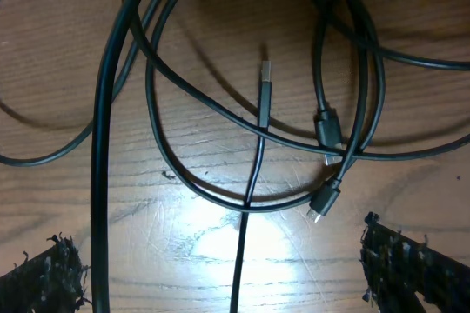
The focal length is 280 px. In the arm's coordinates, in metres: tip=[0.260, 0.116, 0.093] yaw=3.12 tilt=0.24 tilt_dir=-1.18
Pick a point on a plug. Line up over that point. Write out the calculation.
Plug: pixel (328, 192)
Spot straight below the gripper: (227, 173)
Gap right in the picture ≈ 0.065 m
Gap up in the picture ≈ -0.006 m
Picture right, in the arm's axes = (cos(yaw), sin(yaw)) = (cos(3.12), sin(3.12)) = (-1.000, 0.022)
Picture up, in the arm's axes = (-sin(yaw), cos(yaw)) = (-0.022, -1.000)
Move = gap right × picture right + gap up × picture up = 0.065 × (-1.000, 0.022) + (-0.006) × (-0.022, -1.000) = (-0.065, 0.007) m
Goal = tip + move = (0.260, 0.116) + (-0.065, 0.007) = (0.195, 0.123) m
Length of the move = √((-0.065)² + 0.007²) = 0.065 m
Lined up already (within 0.02 m)? 0.065 ≥ 0.02, so no
